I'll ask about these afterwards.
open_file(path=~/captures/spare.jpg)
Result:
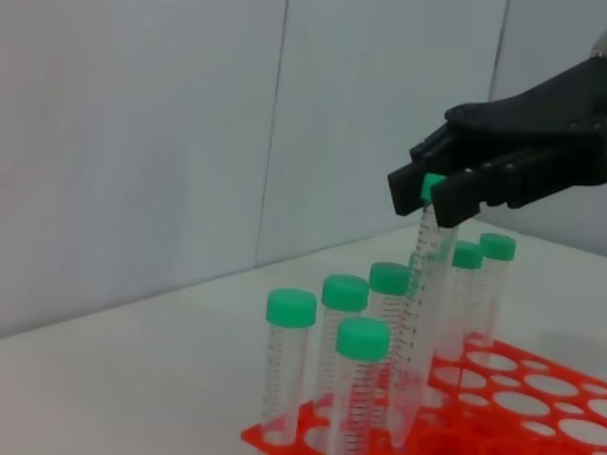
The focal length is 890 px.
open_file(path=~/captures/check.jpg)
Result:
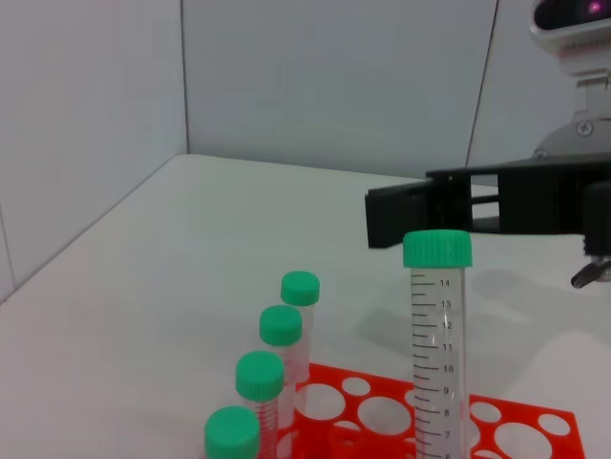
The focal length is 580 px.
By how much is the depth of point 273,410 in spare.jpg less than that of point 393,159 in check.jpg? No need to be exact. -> 39 cm
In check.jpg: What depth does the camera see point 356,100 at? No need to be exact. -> 74 cm
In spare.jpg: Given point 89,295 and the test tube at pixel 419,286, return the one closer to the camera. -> The test tube at pixel 419,286
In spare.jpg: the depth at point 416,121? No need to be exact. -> 88 cm
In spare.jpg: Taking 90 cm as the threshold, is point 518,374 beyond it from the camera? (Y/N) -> N
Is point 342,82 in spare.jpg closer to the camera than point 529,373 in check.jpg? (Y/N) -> N
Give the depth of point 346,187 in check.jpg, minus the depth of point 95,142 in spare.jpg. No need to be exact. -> 15 cm
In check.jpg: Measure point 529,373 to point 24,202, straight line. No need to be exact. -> 41 cm
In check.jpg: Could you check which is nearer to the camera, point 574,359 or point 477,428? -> Point 477,428
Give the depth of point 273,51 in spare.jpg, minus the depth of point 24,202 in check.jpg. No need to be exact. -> 21 cm
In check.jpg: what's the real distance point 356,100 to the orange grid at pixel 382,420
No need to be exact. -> 50 cm
